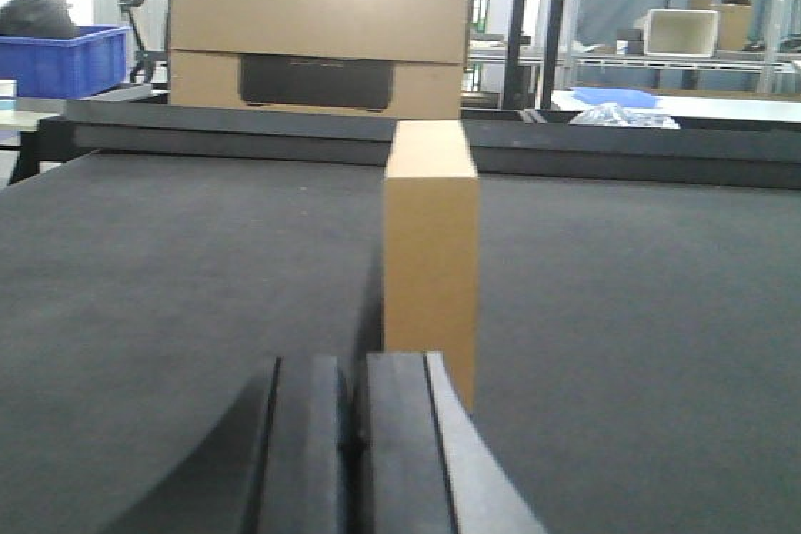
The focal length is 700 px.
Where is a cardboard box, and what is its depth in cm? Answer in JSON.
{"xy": [431, 193], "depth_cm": 37.8}
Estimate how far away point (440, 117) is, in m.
1.107
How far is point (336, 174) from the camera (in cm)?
104.4
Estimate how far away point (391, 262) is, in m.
0.388
